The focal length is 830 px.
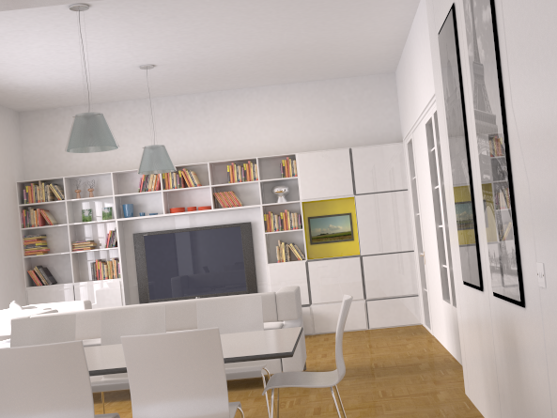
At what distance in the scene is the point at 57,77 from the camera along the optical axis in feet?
32.9

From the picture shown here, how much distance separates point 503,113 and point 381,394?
3355mm

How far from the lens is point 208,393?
4018 millimetres

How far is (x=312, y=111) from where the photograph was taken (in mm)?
11722

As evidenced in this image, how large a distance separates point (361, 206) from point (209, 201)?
213 centimetres

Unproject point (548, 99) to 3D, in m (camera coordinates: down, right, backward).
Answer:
(-0.42, 1.03, -3.15)

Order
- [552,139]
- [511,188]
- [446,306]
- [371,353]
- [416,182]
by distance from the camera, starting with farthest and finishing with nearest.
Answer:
[416,182] → [371,353] → [446,306] → [511,188] → [552,139]

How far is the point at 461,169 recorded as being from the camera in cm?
534

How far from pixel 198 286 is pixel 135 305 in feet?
13.2

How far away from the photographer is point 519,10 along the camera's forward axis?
11.4ft

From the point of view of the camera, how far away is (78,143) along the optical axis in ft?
23.2

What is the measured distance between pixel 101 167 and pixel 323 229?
3.26 meters

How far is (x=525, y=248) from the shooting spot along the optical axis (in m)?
3.78

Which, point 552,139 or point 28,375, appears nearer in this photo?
point 552,139

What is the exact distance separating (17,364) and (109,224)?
310 inches

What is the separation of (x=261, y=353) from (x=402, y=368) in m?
3.67

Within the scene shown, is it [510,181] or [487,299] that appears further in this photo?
[487,299]

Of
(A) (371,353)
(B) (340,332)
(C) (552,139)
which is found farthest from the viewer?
(A) (371,353)

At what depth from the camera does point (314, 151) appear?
1133 cm

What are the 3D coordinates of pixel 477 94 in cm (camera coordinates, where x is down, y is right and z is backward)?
(-62, 109, -451)

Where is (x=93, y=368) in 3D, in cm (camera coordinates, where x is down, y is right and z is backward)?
(86, -99, -449)

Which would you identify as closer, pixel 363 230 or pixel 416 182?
pixel 416 182

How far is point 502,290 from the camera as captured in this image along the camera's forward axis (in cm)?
432
